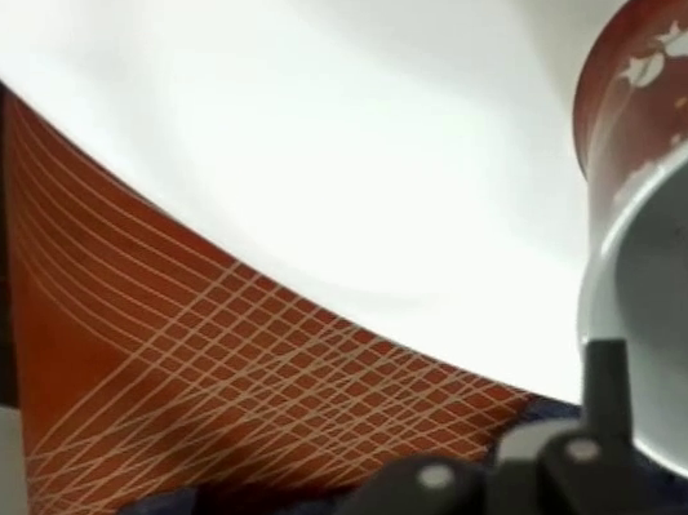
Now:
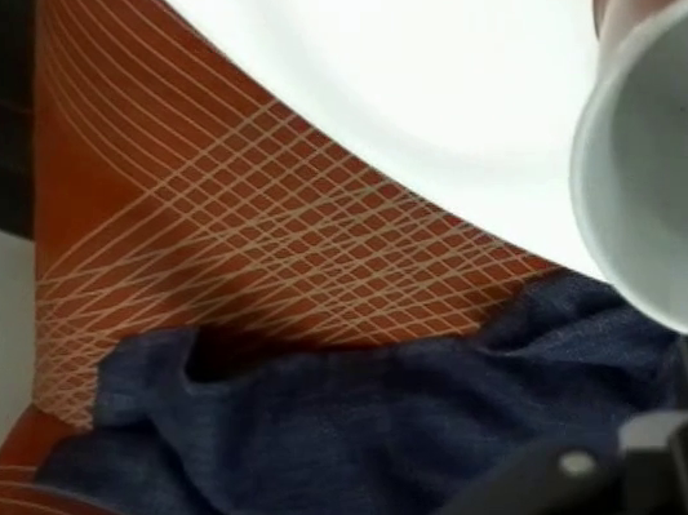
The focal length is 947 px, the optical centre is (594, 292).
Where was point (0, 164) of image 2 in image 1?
out of view
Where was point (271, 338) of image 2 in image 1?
[273, 489]
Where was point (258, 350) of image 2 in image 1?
[261, 502]
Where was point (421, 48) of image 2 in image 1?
[400, 206]
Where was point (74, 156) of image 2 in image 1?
[54, 329]
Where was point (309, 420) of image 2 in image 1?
out of view
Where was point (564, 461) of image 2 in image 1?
on the gripper
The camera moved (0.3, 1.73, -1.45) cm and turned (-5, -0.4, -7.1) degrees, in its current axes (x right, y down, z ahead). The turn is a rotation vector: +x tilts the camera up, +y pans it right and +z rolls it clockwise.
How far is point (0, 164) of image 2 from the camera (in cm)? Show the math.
Same point in image 1: out of view, so can't triangulate
Estimated depth ≈ 118.6 cm
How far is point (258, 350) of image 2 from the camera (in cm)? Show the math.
Same point in image 1: (261, 502)
Lens distortion: small
Without the rotation = (261, 502) rotated by (5, 0.4, 7.1) degrees = (255, 375)
Disparity in y = 375 - 350 = 25 px
Pixels from centre = 375 - 292 = 83 px
Depth = (focal length × move down - pixels from centre × move ahead) / disparity = (947 × 1.73 - 83 × (-1.45)) / 25 = (1638.31 - (-120.35)) / 25 = 1758.66 / 25 = 70.3 cm
